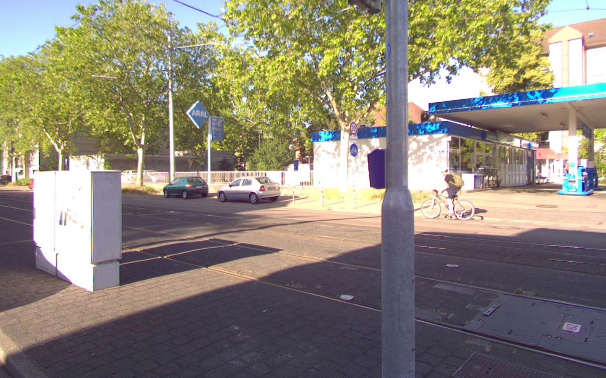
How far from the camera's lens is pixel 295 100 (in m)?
23.9

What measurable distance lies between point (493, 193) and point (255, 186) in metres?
13.3

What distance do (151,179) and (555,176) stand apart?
45650mm

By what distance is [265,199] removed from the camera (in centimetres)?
2123

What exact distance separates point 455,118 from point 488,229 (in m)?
16.7

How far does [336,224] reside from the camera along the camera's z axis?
11.1 m

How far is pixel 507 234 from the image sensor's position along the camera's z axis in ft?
30.2

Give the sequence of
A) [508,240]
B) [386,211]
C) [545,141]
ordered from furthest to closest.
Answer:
[545,141]
[386,211]
[508,240]

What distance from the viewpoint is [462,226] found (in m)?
11.1

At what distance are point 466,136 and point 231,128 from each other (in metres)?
41.6

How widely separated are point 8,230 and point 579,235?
13462 millimetres

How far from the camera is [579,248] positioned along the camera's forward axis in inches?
284

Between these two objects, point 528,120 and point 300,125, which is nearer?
point 528,120

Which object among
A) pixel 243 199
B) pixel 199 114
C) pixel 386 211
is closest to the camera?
pixel 386 211

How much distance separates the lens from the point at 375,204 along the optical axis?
18.9m

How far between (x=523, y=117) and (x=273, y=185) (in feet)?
52.8

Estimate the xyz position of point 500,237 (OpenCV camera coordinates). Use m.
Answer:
(4.10, 0.97, 8.57)

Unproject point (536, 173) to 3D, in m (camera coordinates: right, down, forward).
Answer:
(24.03, -1.63, 42.23)

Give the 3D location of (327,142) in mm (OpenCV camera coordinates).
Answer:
(1689, -3204, 28177)

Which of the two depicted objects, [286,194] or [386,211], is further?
[286,194]

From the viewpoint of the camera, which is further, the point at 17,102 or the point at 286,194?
the point at 17,102

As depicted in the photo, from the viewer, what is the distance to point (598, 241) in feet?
27.0

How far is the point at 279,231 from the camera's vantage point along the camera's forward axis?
31.8 feet
